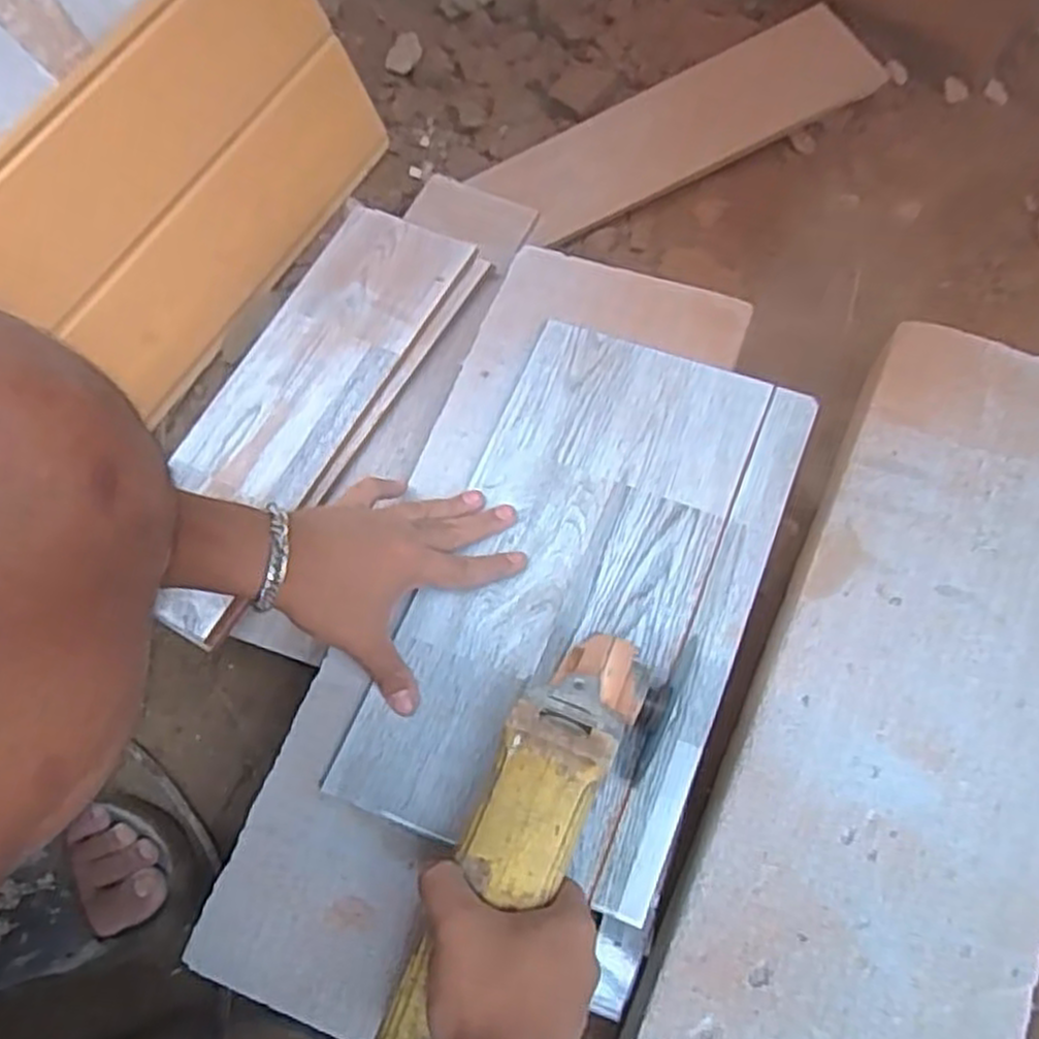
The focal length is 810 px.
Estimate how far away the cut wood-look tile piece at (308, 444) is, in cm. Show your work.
Edge pixels: (433, 231), (155, 614)
Physical size ≈ 39.1 cm
Size in the image = √((433 - 155)² + (614 - 231)²) = 473 px
Distance from the camera = focal length · physical size / size in the image = 810 · 39.1 / 473 = 67.0 cm
